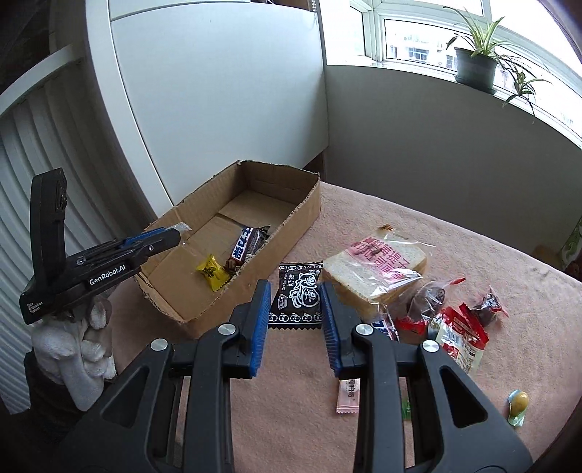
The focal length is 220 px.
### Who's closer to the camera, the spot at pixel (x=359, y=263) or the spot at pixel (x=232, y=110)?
The spot at pixel (x=359, y=263)

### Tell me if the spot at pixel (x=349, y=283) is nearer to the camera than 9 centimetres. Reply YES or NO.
NO

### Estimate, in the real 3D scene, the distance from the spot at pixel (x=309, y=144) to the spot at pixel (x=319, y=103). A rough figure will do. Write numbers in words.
Sixteen centimetres

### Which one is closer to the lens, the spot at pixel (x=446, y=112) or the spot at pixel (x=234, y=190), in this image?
The spot at pixel (x=234, y=190)

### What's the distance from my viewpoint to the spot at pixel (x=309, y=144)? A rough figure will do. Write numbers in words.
Seventy centimetres

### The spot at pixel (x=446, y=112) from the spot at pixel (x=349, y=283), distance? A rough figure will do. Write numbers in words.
Sixty-four centimetres

